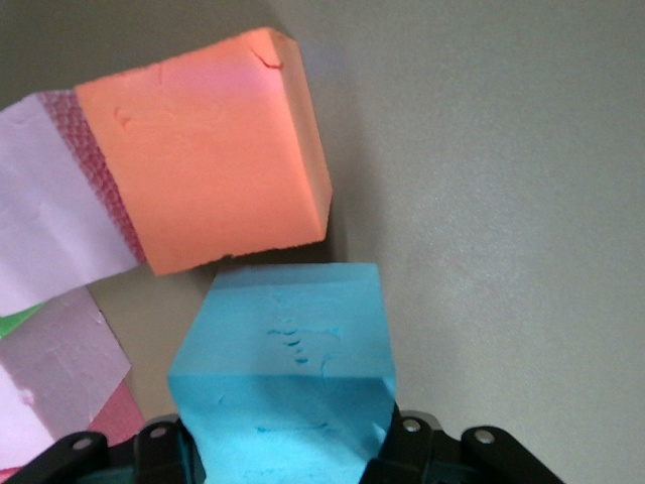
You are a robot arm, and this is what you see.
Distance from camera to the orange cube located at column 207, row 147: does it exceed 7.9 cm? Yes
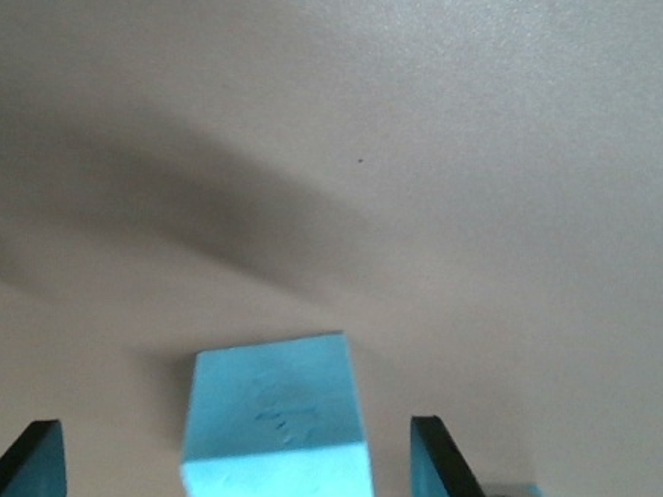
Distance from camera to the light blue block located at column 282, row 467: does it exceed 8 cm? Yes
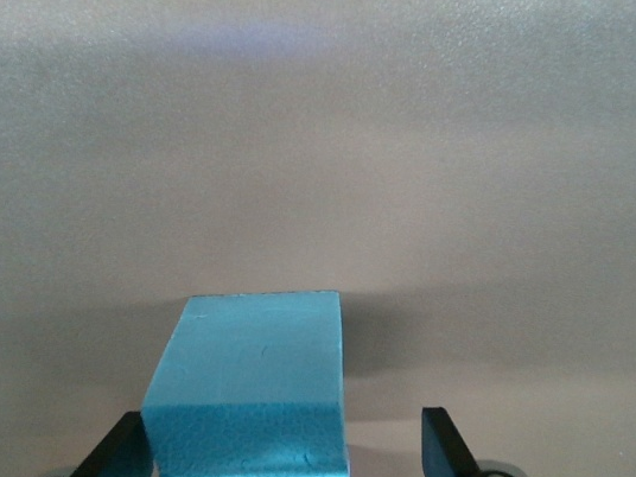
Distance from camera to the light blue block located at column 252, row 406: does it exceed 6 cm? Yes
